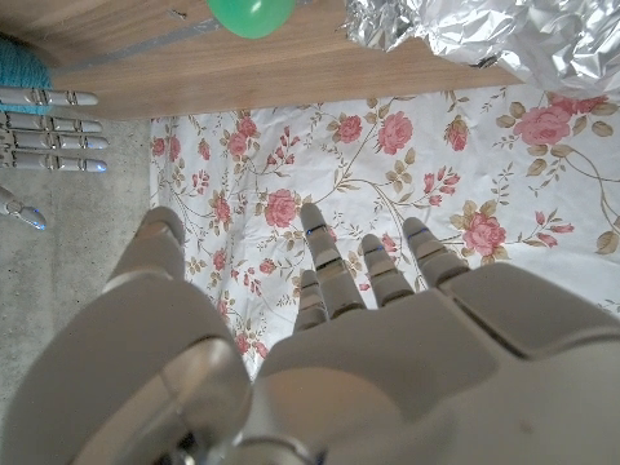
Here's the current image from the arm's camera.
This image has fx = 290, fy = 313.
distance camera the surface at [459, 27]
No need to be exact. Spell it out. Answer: Two hundred sixty-six millimetres.
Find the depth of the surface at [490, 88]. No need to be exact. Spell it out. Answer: Four hundred forty-three millimetres.
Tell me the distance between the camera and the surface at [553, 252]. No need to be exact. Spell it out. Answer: Four hundred twelve millimetres.
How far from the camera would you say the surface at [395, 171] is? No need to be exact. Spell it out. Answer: Five hundred nineteen millimetres.
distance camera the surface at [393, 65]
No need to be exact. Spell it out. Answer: Four hundred one millimetres.
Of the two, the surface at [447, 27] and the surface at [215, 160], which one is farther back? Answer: The surface at [215, 160].
